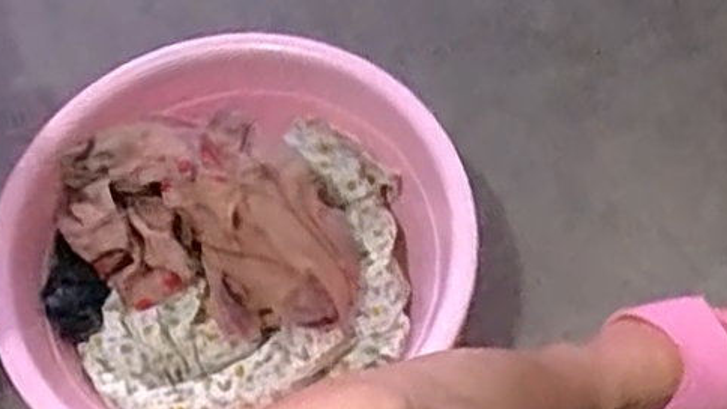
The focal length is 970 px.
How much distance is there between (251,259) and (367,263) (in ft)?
0.355

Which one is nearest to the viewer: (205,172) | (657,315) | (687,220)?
(205,172)

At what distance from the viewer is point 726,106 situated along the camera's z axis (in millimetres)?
904

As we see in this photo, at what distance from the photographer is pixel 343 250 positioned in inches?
29.31

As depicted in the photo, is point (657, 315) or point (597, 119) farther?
point (597, 119)

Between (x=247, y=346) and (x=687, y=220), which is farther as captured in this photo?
(x=687, y=220)

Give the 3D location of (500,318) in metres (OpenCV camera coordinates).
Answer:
(0.120, 0.099, 0.848)

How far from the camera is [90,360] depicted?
2.355 ft

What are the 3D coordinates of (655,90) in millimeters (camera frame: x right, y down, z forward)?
(273, -106, 909)

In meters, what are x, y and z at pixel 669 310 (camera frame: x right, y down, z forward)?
(0.245, 0.085, 0.777)

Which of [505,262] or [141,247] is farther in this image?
[505,262]

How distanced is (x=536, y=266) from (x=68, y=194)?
40.0 centimetres

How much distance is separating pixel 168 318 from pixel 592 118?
434 millimetres

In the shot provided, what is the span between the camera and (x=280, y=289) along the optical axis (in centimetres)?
72.3

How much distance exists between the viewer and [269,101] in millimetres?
807

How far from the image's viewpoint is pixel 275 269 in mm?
712

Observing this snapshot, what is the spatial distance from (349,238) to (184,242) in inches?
4.93

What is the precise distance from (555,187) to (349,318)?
257mm

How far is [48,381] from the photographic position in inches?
27.38

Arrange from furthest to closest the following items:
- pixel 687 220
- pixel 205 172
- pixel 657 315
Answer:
1. pixel 687 220
2. pixel 657 315
3. pixel 205 172

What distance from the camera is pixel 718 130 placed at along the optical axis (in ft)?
2.939

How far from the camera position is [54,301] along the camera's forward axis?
0.714 metres

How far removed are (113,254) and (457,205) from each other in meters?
0.255
